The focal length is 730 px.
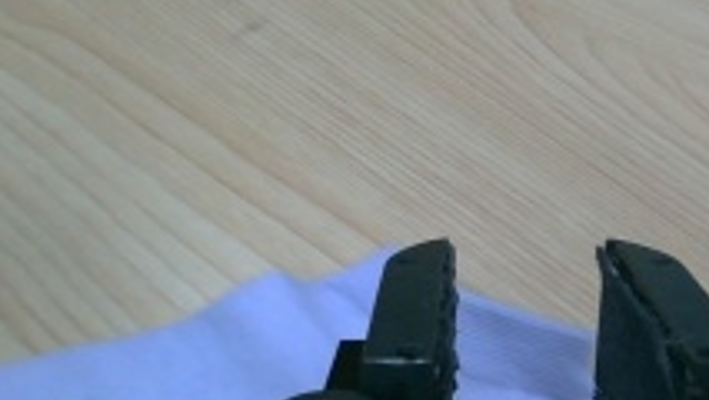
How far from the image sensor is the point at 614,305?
89 mm

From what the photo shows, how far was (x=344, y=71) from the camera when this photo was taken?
0.234m

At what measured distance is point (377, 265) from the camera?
7.14 inches

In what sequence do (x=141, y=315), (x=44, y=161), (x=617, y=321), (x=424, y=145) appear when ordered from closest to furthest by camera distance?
(x=617, y=321)
(x=141, y=315)
(x=424, y=145)
(x=44, y=161)

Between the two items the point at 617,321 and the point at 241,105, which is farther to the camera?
the point at 241,105

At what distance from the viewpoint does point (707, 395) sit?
67 millimetres

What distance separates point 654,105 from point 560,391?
0.097 metres

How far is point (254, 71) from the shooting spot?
24.1 cm

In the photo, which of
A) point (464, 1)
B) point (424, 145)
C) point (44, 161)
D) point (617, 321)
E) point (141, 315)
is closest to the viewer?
point (617, 321)

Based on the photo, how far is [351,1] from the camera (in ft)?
0.849

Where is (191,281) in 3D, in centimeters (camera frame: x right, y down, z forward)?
(-4.0, 2.1, 18.8)

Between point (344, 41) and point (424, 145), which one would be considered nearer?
point (424, 145)

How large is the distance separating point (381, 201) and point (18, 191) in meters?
0.104

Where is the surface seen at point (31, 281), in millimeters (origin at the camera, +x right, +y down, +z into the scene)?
(-81, 21, 197)

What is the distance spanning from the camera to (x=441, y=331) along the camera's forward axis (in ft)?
0.262

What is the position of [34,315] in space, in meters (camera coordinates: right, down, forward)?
(-0.078, 0.029, 0.190)

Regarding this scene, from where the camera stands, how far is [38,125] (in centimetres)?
23.9

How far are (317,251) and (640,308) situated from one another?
0.115 metres

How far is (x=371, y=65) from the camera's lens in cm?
23.4

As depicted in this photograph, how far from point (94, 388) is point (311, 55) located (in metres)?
0.123

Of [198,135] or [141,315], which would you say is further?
[198,135]

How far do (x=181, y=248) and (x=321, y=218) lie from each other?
0.120ft

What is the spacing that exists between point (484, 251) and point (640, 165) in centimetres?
5.1
